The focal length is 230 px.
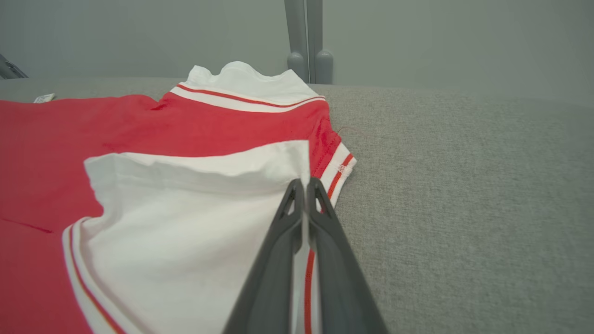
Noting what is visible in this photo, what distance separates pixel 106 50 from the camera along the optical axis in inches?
23.79

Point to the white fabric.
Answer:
[260, 171]

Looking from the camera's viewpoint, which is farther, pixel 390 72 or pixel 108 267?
pixel 390 72

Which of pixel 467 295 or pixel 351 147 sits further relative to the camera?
pixel 351 147

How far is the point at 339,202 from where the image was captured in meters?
0.158

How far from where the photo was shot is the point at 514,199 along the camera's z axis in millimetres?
153

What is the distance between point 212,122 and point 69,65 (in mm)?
814

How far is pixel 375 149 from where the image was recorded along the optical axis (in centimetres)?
18.6

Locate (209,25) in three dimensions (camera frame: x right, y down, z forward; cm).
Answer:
(-19.3, -31.5, 50.6)

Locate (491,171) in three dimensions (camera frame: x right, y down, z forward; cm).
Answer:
(14.6, 0.4, 16.8)

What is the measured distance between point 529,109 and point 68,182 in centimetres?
42.0

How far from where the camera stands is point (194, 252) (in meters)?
0.135

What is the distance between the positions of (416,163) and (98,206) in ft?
0.786

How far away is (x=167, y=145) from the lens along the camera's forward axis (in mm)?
198

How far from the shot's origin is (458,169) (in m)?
0.170

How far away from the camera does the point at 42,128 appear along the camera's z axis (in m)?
0.219

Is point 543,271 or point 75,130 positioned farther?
point 75,130

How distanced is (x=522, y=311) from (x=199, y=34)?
25.99 inches

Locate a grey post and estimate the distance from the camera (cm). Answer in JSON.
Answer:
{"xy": [313, 37], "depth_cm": 49.7}
